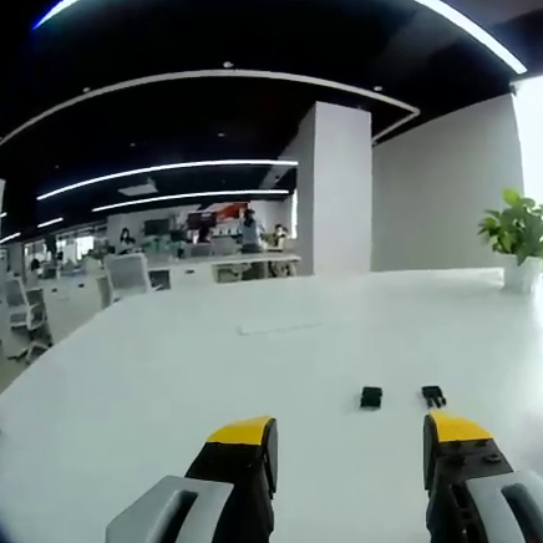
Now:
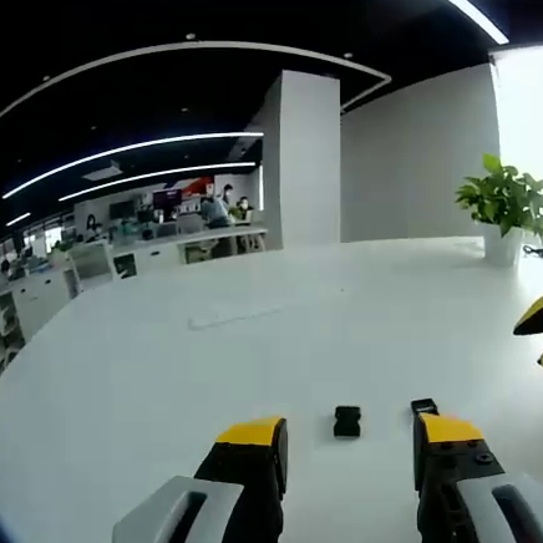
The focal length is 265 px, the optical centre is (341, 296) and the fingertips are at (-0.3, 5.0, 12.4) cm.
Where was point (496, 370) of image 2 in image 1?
[511, 388]
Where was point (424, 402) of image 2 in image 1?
[432, 389]
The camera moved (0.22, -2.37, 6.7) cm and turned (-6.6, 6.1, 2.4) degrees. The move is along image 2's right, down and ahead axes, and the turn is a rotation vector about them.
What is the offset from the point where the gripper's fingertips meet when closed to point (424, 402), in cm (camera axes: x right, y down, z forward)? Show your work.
Match in image 1: (432, 389)
Lens distortion: significant, but it mostly cancels in the depth
Without the rotation = (432, 389) rotated by (6.6, -6.1, -2.4) degrees = (402, 351)
Parallax in y = 351 - 402 = -51 px
Pixels from centre = 351 - 296 = 55 px
Depth = (focal length * move down - pixels from centre * move ahead) / parallax = (265 * (-2.37) - 55 * 6.7) / (-51) = (-628.05 - 368.5) / (-51) = -996.55 / (-51) = 19.5 cm
Right of the camera ≈ 6.6 cm
Down from the camera ≈ 8.6 cm
From the fingertips = (right, down, depth) - fingertips = (6.6, 8.6, 19.5) - (-0.3, 5.0, 12.4) = (6.9, 3.6, 7.1) cm
Between the fingers? no
